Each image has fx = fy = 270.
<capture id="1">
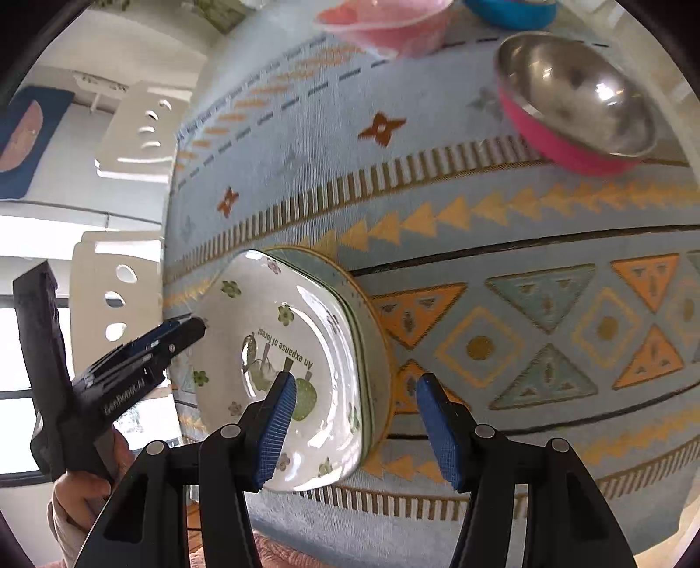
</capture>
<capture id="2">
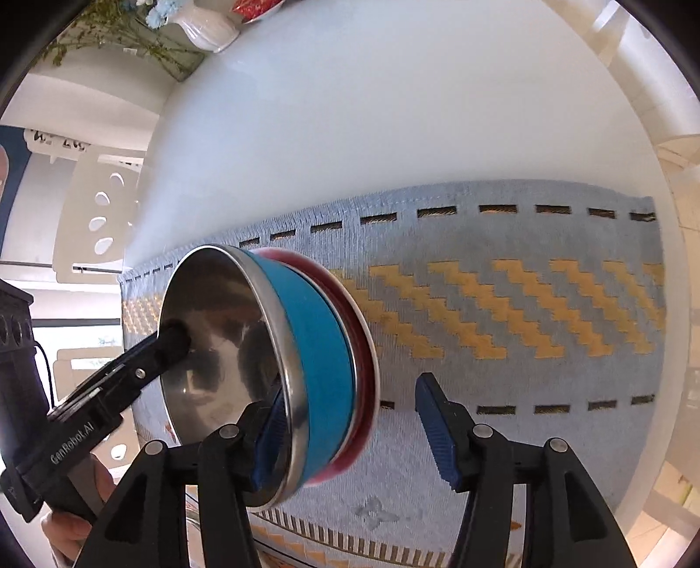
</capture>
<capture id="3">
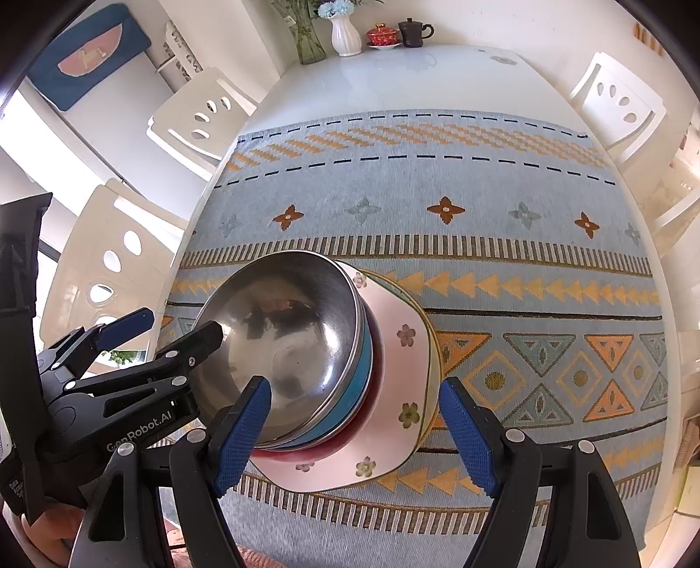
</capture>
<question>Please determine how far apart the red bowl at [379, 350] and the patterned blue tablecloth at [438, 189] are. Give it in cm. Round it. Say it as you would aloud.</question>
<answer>Twenty-four centimetres.</answer>
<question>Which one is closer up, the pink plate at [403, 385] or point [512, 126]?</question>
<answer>The pink plate at [403, 385].</answer>
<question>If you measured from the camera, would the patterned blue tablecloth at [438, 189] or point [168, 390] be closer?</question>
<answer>Point [168, 390].</answer>
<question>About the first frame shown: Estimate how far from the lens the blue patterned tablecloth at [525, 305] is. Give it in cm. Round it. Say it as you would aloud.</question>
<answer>Fifteen centimetres.</answer>
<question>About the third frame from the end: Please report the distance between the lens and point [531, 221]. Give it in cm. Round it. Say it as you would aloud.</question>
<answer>Fifteen centimetres.</answer>
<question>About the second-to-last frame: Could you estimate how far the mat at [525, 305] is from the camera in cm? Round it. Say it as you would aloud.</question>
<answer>Fourteen centimetres.</answer>
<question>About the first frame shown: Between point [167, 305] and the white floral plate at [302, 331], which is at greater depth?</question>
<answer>Point [167, 305].</answer>
